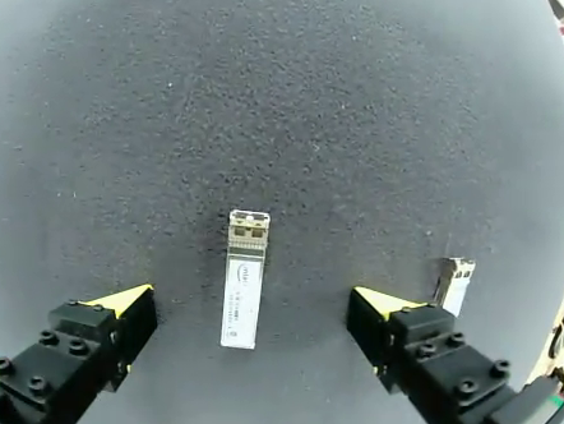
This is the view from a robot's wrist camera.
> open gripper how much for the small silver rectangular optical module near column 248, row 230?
12mm
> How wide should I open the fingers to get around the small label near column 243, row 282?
13mm
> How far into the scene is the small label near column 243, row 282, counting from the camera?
93mm
